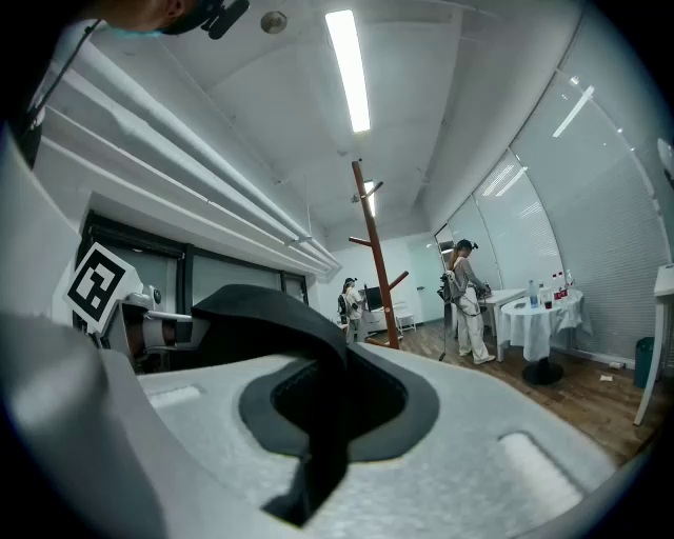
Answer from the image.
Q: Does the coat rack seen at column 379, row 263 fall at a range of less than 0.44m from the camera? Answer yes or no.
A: no
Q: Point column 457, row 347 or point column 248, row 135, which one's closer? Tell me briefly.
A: Point column 248, row 135.
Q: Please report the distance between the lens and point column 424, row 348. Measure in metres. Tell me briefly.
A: It's 2.53m away.
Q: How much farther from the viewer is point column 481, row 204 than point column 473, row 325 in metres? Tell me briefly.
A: I'd say 0.48m.
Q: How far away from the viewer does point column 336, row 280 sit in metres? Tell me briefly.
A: The depth is 4.75m.
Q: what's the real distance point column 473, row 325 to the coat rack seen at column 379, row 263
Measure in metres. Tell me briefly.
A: That's roughly 1.94m.
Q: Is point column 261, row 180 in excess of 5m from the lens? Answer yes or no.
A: no
